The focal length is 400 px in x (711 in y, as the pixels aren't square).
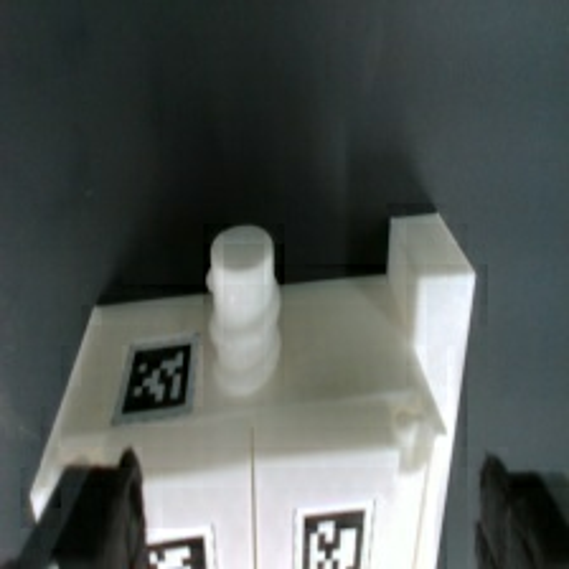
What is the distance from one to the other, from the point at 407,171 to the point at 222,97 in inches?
2.93

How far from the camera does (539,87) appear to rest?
157 mm

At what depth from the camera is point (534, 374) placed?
19.5 centimetres

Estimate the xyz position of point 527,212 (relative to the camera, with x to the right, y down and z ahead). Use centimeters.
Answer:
(10.1, -1.6, 17.1)

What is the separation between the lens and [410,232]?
0.159 m

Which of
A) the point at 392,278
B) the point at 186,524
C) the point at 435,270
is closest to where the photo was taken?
the point at 186,524

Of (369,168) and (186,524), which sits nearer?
(186,524)

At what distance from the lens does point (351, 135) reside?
6.07 inches

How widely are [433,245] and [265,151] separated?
0.219 feet

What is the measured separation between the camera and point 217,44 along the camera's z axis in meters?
0.140

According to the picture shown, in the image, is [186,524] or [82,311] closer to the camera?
[186,524]

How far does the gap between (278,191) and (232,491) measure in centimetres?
6.8

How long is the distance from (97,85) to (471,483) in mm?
202

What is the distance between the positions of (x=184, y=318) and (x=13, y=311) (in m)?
0.068

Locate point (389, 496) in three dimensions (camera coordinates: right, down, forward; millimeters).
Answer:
(32, 39, 128)

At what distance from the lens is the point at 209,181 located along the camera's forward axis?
0.153 meters

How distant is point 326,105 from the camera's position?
0.493 feet

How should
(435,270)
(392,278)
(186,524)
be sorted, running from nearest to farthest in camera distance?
(186,524), (435,270), (392,278)

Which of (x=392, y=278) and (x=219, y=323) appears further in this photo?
(x=392, y=278)

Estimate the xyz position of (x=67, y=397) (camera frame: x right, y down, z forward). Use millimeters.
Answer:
(-72, 22, 132)

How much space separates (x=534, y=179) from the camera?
0.549 feet

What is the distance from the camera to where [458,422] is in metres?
0.199
